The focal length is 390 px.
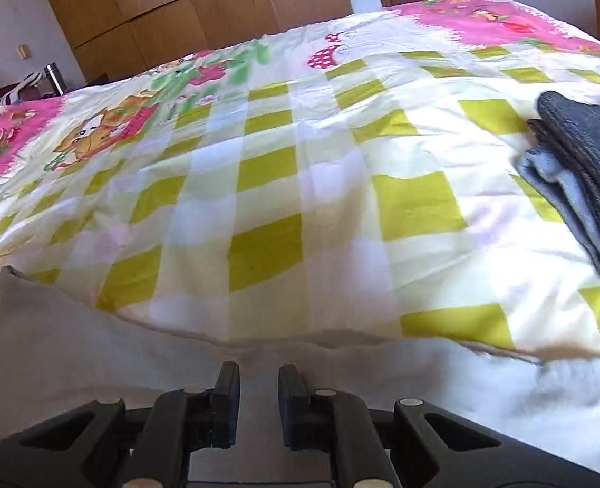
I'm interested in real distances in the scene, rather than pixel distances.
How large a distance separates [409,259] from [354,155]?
0.120 metres

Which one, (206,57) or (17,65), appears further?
(17,65)

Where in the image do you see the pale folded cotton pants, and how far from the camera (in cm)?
[54,352], 21.5 cm

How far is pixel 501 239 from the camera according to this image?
0.713 ft

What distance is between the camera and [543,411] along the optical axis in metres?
0.136

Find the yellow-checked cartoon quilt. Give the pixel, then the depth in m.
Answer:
(306, 188), 0.302 m

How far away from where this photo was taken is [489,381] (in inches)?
5.42

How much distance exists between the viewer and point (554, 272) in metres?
0.192

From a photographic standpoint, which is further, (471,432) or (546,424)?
(546,424)

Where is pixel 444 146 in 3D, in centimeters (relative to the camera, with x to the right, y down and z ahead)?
(11.5, -7.9, 29.3)

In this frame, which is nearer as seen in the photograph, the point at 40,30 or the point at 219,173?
the point at 219,173

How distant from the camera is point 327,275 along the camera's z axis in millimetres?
221

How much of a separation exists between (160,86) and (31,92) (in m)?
1.085

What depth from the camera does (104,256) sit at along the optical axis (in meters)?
0.312

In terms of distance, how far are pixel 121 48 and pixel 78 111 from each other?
4.586 feet

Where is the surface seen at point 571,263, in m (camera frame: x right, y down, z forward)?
(0.163, 0.007, 0.195)

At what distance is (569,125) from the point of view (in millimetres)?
214

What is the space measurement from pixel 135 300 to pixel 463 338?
0.700 feet

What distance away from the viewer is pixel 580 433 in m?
0.122
